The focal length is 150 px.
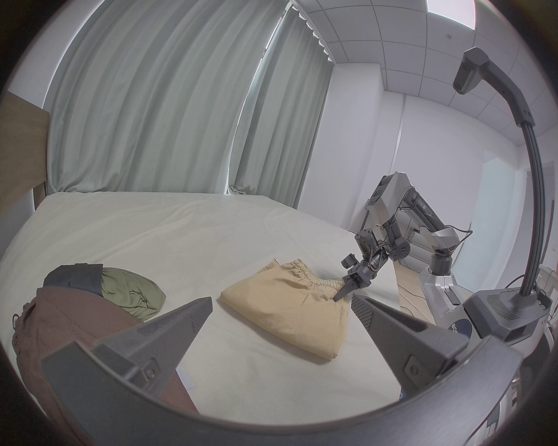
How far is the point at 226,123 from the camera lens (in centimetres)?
110.9

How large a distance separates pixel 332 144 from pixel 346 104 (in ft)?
2.338

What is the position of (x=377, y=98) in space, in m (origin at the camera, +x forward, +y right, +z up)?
(1.724, 1.616, 2.030)

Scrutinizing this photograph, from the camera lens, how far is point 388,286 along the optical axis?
507 millimetres

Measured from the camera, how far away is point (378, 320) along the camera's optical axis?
65 mm

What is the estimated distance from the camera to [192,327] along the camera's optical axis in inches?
2.66

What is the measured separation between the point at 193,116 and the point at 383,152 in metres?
2.824

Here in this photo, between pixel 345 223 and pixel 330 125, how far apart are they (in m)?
1.585

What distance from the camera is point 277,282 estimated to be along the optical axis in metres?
0.347

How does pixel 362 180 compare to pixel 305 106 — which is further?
pixel 362 180

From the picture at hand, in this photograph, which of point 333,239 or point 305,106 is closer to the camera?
point 333,239

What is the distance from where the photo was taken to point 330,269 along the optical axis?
536 mm

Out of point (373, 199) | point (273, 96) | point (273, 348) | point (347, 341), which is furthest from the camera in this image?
point (273, 96)

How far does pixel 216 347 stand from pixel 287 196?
6.914ft

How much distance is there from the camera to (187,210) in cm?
72.6

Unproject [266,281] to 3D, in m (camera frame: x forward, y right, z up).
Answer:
(0.335, -0.029, -0.135)

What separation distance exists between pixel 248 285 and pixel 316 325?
0.157 m

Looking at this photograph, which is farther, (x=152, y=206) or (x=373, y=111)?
(x=373, y=111)

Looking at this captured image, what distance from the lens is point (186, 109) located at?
81.8 centimetres

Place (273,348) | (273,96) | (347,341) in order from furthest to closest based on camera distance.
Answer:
1. (273,96)
2. (347,341)
3. (273,348)

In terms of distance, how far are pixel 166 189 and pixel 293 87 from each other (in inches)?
69.26

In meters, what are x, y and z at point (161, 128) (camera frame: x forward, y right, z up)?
(0.756, -0.802, 0.648)

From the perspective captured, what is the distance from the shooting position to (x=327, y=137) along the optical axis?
206.3 centimetres
